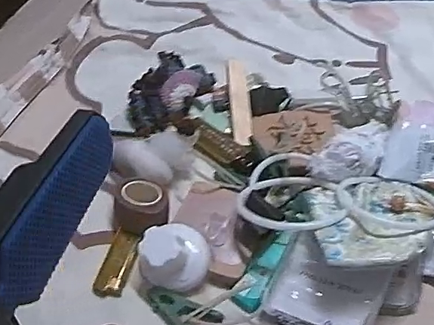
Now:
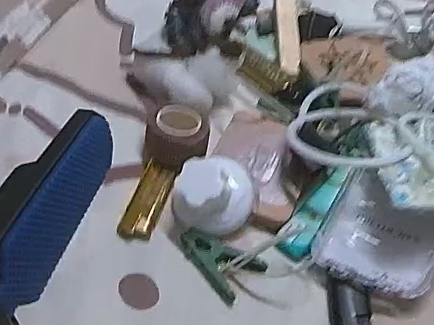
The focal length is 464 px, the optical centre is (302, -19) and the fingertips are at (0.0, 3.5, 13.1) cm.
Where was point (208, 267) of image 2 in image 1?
[172, 318]
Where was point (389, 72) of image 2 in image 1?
[330, 141]
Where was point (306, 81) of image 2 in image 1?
[256, 152]
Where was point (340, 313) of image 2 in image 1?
out of view
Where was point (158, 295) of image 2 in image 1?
out of view
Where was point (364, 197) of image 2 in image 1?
[307, 256]
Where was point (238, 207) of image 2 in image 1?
[196, 267]
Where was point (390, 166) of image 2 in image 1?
[326, 228]
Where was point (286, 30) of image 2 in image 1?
[238, 106]
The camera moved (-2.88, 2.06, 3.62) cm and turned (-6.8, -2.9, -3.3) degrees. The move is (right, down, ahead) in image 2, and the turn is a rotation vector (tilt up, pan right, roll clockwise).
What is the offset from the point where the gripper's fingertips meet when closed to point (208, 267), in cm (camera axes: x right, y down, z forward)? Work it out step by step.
Same point in image 1: (172, 318)
Lens distortion: too large to triangulate
Estimated depth ≈ 21.8 cm
Right of the camera ≈ -5.2 cm
Down from the camera ≈ 15.9 cm
Offset = (right, down, depth) - fingertips = (-5.2, 15.9, 21.8) - (0.0, 3.5, 13.1) = (-5.2, 12.4, 8.7) cm
Would the fingertips close on that exact spot? no
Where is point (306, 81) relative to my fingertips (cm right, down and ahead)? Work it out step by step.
Same point in image 1: (256, 152)
Lens distortion: too large to triangulate
Estimated depth ≈ 34.8 cm
Right of the camera = (x - centre x) · depth / focal length = (306 - 302) · 34.8 / 464 = 0.3 cm
Down from the camera = (y - centre y) · depth / focal length = (81 - (-19)) · 34.8 / 464 = 7.5 cm
Offset = (right, down, depth) - fingertips = (0.3, 7.5, 34.8) - (0.0, 3.5, 13.1) = (0.3, 4.0, 21.7) cm
Would the fingertips close on that exact spot? no
